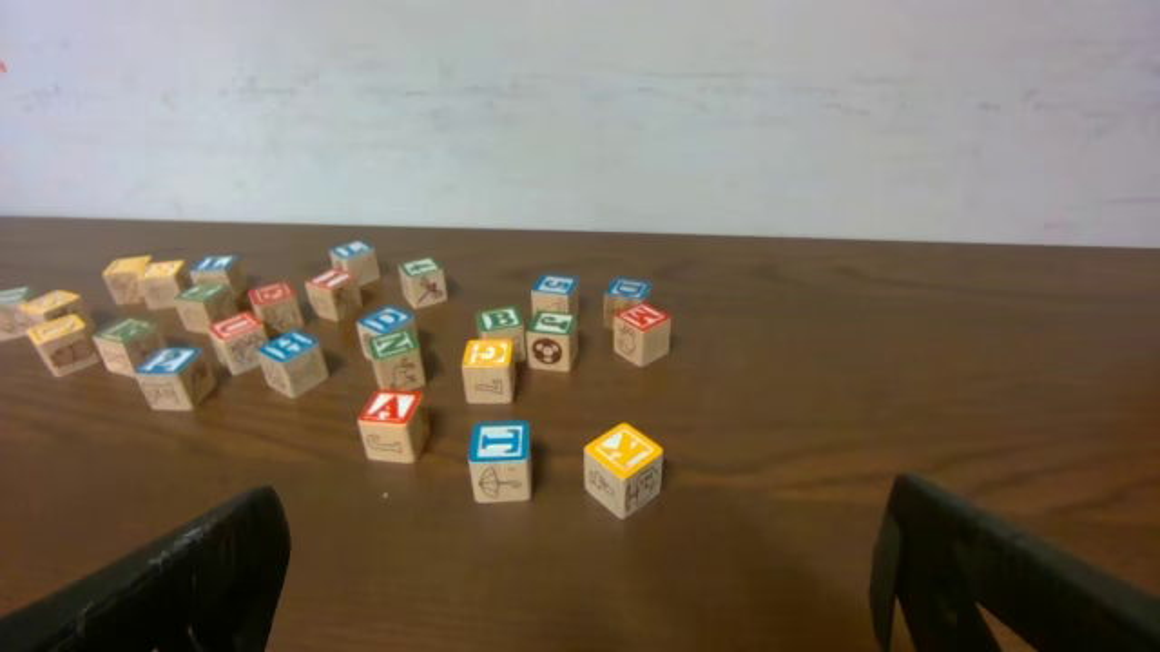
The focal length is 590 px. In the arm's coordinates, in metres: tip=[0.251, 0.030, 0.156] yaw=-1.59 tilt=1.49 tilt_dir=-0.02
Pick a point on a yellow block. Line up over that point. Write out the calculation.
Yellow block: at (624, 466)
Where the gripper would land: below the picture
Offset right in the picture ≈ 0.019 m
Offset up in the picture ≈ 0.155 m
Picture right, in the arm's axes = (cos(yaw), sin(yaw)) = (cos(-1.59), sin(-1.59)) = (-0.019, -1.000)
Picture up, in the arm's axes = (-sin(yaw), cos(yaw)) = (1.000, -0.019)
Move = offset right × picture right + offset up × picture up = 0.019 × (-0.019, -1.000) + 0.155 × (1.000, -0.019) = (0.155, -0.022) m
Goal = tip + move = (0.251, 0.030) + (0.155, -0.022) = (0.406, 0.008) m
Distance to move = √(0.155² + (-0.022)²) = 0.157 m
Already lined up (within 0.02 m)? 0.157 ≥ 0.02, so no
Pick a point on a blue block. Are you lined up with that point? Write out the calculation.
Blue block: at (499, 451)
Where the gripper would land: below the picture
Offset right in the picture ≈ -0.044 m
Offset up in the picture ≈ 0.167 m
Picture right, in the arm's axes = (cos(yaw), sin(yaw)) = (cos(-1.59), sin(-1.59)) = (-0.019, -1.000)
Picture up, in the arm's axes = (-sin(yaw), cos(yaw)) = (1.000, -0.019)
Move = offset right × picture right + offset up × picture up = -0.044 × (-0.019, -1.000) + 0.167 × (1.000, -0.019) = (0.168, 0.041) m
Goal = tip + move = (0.251, 0.030) + (0.168, 0.041) = (0.419, 0.071) m
Distance to move = √(0.168² + 0.041²) = 0.173 m
Lined up (within 0.02 m)? 0.173 ≥ 0.02, so no
